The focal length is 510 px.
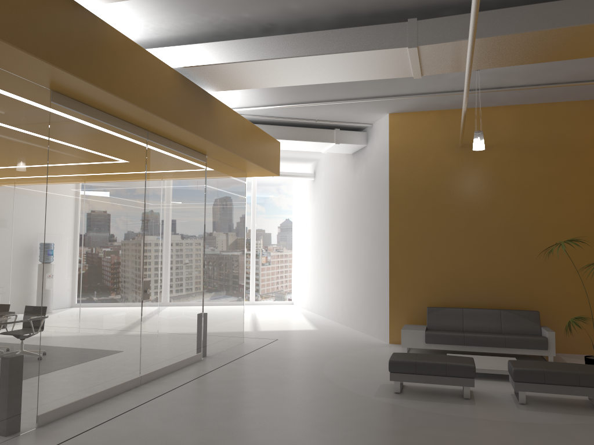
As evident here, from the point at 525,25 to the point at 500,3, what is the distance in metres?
0.51

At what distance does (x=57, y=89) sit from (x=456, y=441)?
5.06m

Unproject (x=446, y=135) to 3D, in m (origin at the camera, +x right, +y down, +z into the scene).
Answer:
(2.87, -1.66, 9.83)

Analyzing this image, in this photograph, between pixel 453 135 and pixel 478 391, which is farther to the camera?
pixel 453 135

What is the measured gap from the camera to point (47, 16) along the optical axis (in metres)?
4.40

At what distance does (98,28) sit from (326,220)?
969 centimetres

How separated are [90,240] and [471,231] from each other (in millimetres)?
6786

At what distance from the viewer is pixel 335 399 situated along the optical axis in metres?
5.98

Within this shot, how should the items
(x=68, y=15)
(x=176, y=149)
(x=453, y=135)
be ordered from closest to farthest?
(x=68, y=15) < (x=176, y=149) < (x=453, y=135)

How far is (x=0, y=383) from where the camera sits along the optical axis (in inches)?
177

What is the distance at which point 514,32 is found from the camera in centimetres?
545

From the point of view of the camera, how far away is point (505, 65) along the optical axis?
20.9ft

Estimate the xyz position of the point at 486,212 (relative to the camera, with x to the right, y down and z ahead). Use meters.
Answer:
(3.51, -0.19, 9.54)

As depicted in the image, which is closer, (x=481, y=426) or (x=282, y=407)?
(x=481, y=426)

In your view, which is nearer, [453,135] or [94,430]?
[94,430]

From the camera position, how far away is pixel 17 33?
409 centimetres

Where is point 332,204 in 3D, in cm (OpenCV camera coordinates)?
(93, -49, 1366)

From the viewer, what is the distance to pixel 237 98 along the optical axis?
30.5ft

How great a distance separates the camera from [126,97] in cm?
548

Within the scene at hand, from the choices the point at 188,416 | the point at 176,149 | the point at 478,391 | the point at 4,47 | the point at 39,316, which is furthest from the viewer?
the point at 176,149

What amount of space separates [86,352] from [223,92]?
16.7 feet

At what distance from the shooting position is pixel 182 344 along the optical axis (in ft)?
24.9

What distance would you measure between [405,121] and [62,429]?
25.7ft
